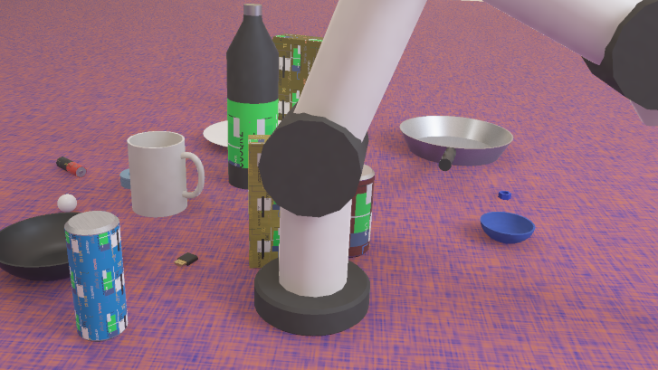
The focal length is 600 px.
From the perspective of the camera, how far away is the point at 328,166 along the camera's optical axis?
610mm

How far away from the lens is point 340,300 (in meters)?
0.69

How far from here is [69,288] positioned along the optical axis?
748 mm

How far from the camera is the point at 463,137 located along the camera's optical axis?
1.39 m

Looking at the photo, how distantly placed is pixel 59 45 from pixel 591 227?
2034mm

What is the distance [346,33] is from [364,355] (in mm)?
337

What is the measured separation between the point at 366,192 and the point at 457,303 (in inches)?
7.32

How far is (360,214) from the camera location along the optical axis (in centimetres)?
82.4

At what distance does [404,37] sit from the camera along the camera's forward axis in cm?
58.8

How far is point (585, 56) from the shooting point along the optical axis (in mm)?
595

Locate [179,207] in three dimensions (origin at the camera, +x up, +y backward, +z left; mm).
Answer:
(-36, -959, 237)

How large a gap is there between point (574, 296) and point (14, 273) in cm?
69.3

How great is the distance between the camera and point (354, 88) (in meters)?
0.60

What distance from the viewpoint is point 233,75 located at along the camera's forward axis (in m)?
0.99

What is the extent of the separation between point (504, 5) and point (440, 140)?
79.6 centimetres

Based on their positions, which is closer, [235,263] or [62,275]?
[62,275]

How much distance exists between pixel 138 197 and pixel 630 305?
70.7 cm

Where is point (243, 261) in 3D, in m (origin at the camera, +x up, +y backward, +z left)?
(-0.105, -0.827, 0.116)

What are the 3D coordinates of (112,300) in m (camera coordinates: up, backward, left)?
(-0.122, -0.641, 0.228)
